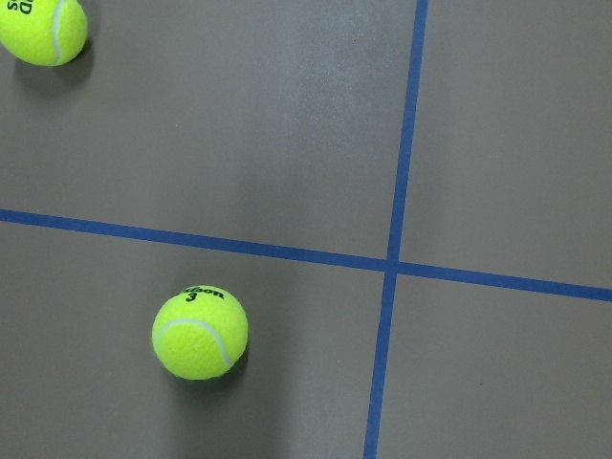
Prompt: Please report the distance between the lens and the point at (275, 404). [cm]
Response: 35.8

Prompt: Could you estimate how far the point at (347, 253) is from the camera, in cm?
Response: 37.0

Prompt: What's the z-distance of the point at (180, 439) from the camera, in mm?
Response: 356

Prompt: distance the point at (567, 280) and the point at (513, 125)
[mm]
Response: 138

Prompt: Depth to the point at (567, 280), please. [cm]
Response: 36.5

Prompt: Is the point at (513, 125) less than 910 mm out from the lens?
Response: Yes.

